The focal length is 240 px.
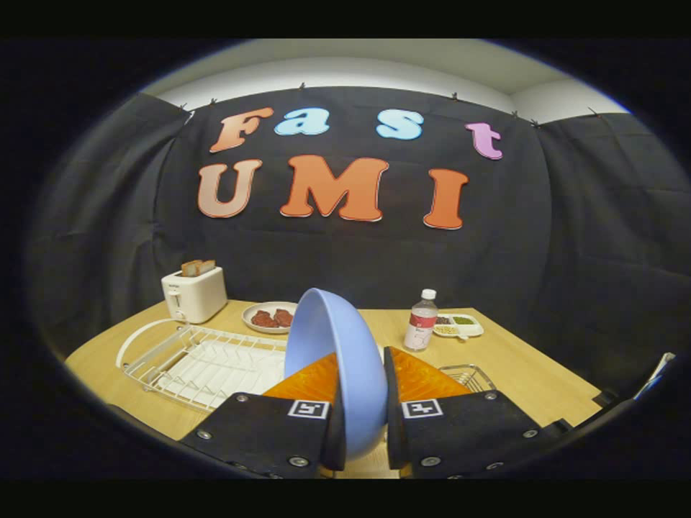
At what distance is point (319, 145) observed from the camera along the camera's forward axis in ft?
2.46

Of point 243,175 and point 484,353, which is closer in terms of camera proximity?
point 484,353

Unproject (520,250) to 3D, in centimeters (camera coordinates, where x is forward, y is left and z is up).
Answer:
(76.6, -70.8, 5.1)

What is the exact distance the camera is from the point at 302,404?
72 mm

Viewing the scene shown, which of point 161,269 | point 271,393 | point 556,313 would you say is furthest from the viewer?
point 161,269

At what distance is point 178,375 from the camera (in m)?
0.32

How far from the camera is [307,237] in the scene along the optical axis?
2.616ft

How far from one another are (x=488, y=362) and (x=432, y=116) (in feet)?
3.17

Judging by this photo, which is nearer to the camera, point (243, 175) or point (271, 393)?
point (271, 393)

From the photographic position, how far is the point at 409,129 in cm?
72.6

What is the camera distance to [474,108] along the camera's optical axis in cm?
69.1

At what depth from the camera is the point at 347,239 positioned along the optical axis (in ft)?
2.60

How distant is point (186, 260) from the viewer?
2.714ft

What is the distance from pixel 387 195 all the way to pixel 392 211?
0.07 metres

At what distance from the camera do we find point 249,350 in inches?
18.42

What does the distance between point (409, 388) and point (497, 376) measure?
0.47 m

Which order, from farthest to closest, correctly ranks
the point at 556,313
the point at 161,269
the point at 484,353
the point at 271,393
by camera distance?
the point at 161,269
the point at 556,313
the point at 484,353
the point at 271,393

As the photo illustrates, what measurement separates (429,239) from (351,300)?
36.9cm

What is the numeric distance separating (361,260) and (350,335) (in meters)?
0.69

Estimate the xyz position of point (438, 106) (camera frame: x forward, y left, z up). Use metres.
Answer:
(0.703, -0.359, 0.714)

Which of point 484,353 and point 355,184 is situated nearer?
point 484,353

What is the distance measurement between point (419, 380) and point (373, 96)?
3.343 feet

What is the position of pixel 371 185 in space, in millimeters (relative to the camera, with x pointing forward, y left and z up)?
(763, -86, 285)
